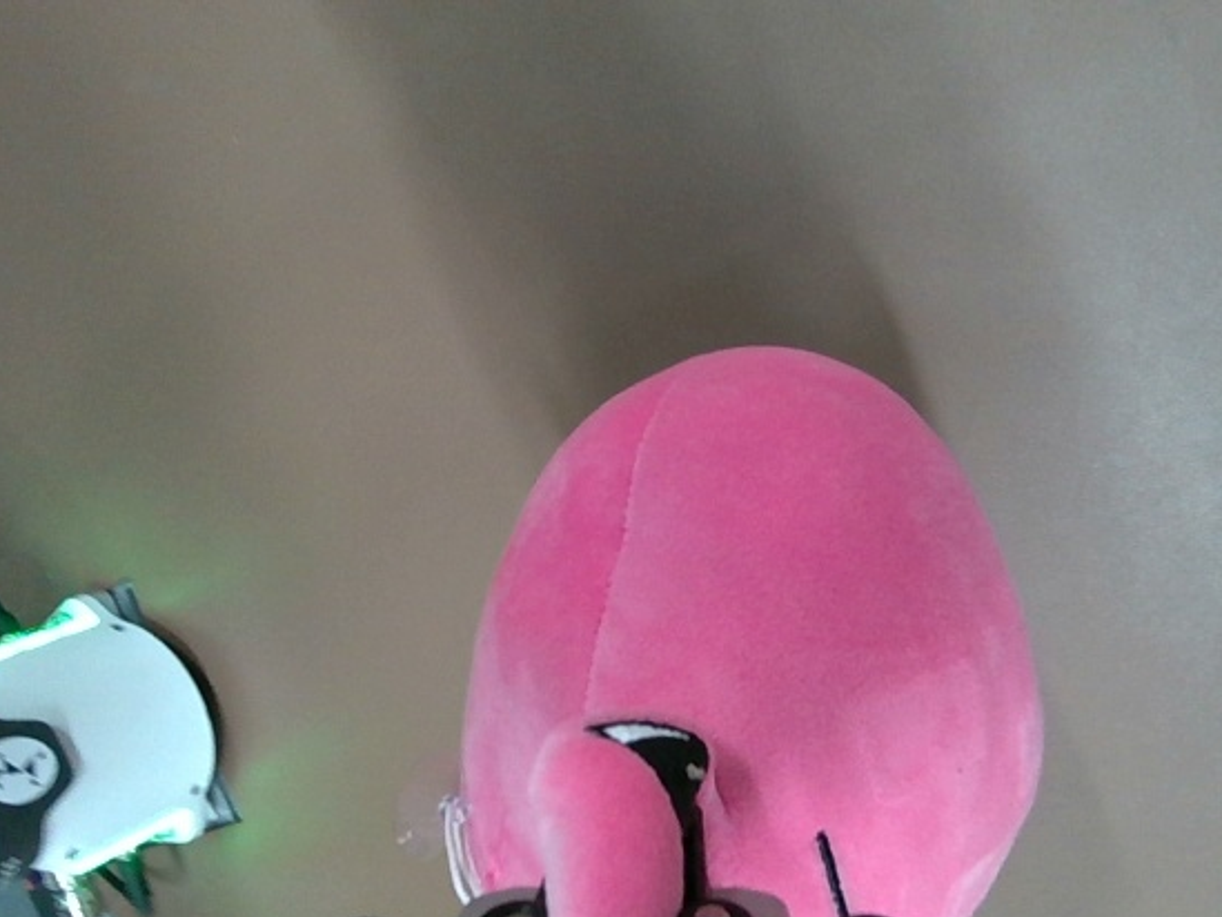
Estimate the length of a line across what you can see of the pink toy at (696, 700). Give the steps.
Actual size ≈ 13.3 cm
Edge pixels: (463, 792), (1006, 579)
Size in pixels = √((1006 - 463)² + (792 - 579)²) = 583 px
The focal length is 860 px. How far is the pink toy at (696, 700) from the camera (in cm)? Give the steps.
Distance from the camera = focal length · actual size / size in pixels = 860 · 13.3 / 583 = 19.6 cm
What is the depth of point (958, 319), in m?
0.362
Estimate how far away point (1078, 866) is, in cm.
39.4
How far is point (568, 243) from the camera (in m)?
0.419
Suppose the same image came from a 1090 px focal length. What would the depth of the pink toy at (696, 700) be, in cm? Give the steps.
Distance from the camera = focal length · actual size / size in pixels = 1090 · 13.3 / 583 = 24.9 cm
